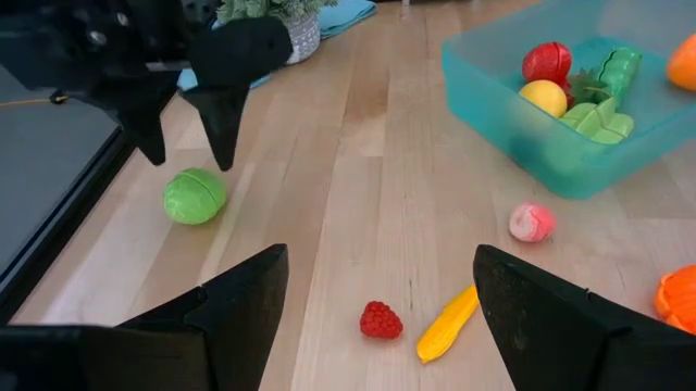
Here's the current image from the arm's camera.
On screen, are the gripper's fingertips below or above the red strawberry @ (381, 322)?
above
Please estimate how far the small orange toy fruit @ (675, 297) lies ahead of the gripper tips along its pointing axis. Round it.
0.08 metres
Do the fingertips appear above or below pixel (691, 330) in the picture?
above
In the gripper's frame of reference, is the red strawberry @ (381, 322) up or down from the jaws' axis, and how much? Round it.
0.09 metres down
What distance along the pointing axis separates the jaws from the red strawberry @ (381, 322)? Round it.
0.08 metres
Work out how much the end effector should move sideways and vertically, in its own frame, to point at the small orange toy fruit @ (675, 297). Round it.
0.18 metres to the right / 0.07 metres down
